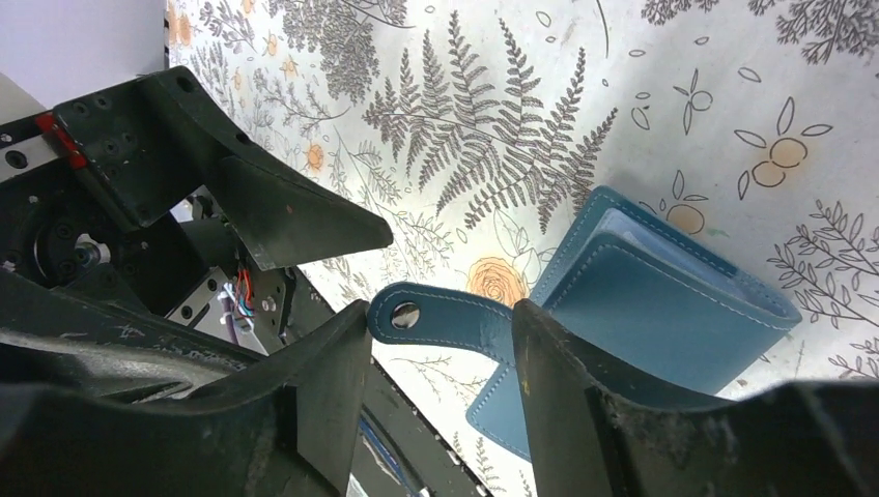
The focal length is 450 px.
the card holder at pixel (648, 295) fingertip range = 66 mm.
